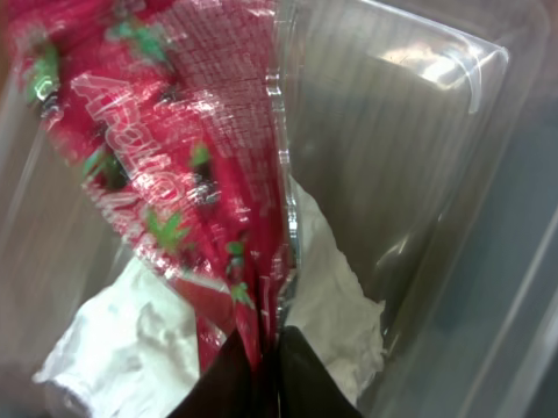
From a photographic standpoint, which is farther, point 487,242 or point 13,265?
point 13,265

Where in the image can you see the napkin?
(140,337)

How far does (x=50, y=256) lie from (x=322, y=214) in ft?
0.585

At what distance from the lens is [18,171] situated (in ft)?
0.790

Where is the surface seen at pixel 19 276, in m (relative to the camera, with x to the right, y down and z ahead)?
(-0.172, 0.045, 0.242)

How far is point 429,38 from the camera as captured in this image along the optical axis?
8.10 inches

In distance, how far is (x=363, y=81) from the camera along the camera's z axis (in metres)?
0.206

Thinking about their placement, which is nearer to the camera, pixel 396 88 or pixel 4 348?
pixel 396 88

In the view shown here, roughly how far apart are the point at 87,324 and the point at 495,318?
0.721ft

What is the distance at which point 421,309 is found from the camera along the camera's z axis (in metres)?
0.208

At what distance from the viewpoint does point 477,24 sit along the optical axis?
205mm

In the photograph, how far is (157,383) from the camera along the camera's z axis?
18.8 centimetres

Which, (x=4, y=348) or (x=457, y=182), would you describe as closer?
(x=457, y=182)

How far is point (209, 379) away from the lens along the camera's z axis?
66 mm

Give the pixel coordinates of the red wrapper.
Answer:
(176,174)

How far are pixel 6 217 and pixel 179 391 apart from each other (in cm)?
16.8

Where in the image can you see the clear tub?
(455, 70)

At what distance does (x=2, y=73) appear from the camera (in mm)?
241

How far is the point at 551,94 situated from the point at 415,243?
0.104 metres

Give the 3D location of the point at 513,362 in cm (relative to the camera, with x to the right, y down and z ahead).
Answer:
(12.2, 8.1, 20.0)
